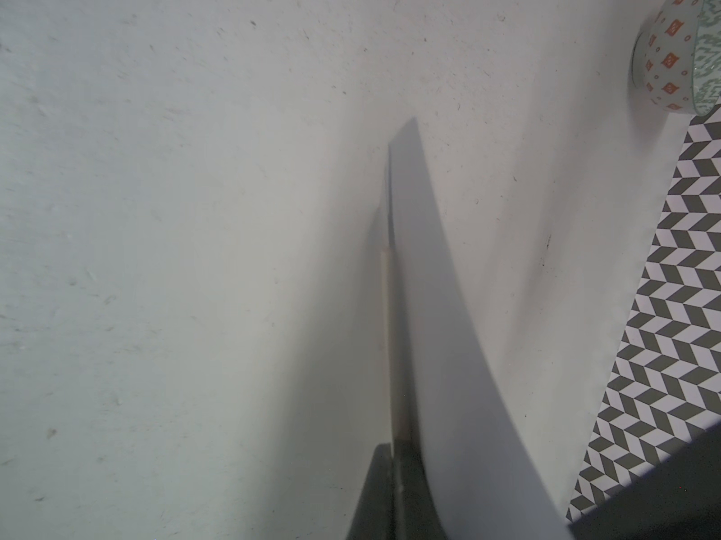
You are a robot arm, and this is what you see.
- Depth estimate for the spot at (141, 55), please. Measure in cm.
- approx. 11 cm
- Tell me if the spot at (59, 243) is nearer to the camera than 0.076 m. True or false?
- false
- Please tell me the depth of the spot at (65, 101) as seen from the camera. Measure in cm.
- approx. 11 cm
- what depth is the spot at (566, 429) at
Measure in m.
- approx. 0.47 m
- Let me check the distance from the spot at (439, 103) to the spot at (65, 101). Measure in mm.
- approx. 183 mm
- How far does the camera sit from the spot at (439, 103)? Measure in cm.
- approx. 20 cm
